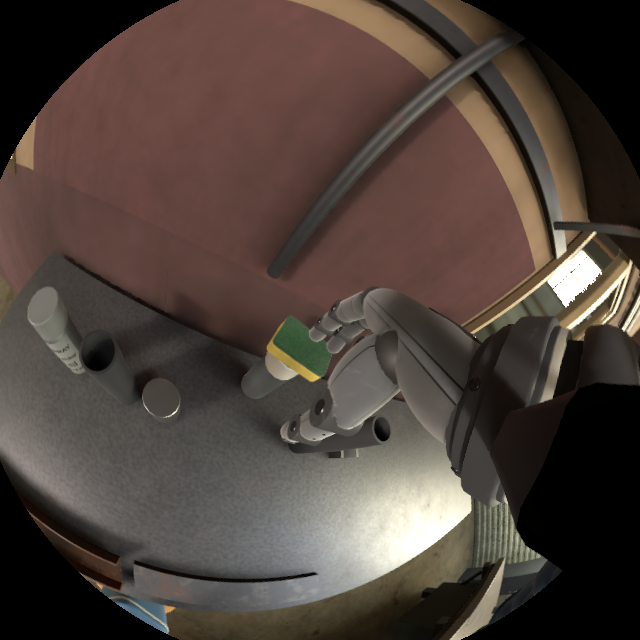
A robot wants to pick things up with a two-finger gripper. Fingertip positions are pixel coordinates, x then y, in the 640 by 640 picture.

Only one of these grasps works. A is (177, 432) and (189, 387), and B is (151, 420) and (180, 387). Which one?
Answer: B

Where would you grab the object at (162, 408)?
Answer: [[148, 416], [180, 389]]

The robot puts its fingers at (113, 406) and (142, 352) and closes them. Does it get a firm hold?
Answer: No

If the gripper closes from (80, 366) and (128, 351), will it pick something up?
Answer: Yes

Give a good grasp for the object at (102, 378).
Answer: [[84, 379], [124, 342]]

